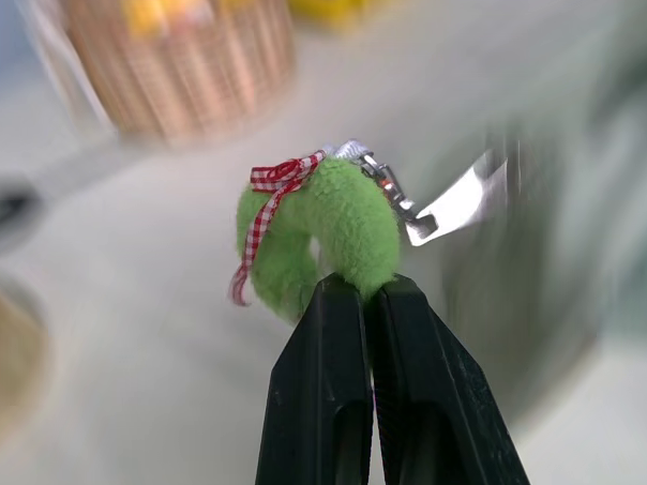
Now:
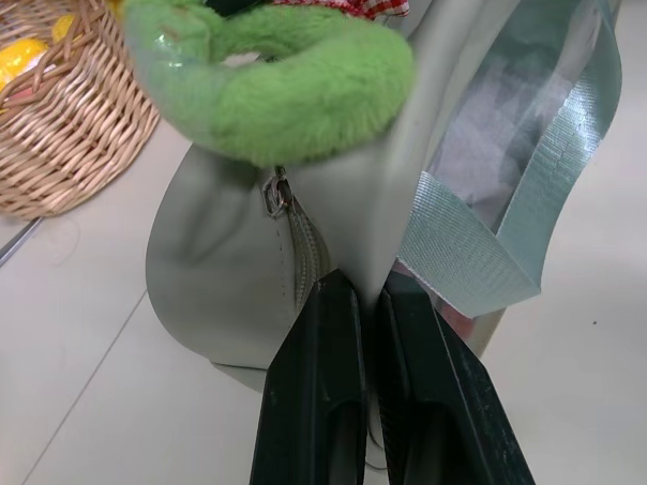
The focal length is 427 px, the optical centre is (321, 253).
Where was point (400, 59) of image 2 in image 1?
moved
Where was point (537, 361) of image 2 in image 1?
[609, 405]
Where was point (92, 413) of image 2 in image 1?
[174, 334]
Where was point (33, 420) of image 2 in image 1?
[113, 323]
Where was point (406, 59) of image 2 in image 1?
moved
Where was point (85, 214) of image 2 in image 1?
[195, 156]
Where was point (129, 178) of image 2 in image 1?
[245, 137]
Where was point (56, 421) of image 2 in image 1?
[136, 330]
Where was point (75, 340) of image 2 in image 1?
[167, 265]
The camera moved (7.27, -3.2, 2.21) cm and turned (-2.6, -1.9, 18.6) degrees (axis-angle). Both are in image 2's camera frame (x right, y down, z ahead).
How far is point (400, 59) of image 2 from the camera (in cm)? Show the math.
In image 1: it moved, so can't triangulate
Depth ≈ 7.4 cm
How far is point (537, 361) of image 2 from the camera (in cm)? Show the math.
In image 1: (609, 405)
Lens distortion: small
Corrected for the turn = (609, 405) rotated by (2.6, 1.9, -18.6) degrees = (658, 284)
Disparity in x = 658 − 537 = 121 px
Pixels from centre = 658 − 321 = 337 px
Depth = (focal length × move right − pixels from centre × move ahead) / disparity = (427 × 7.27 − 337 × 2.21) / 121 = (3104.29 − 744.77) / 121 = 2359.52 / 121 = 19.5 cm
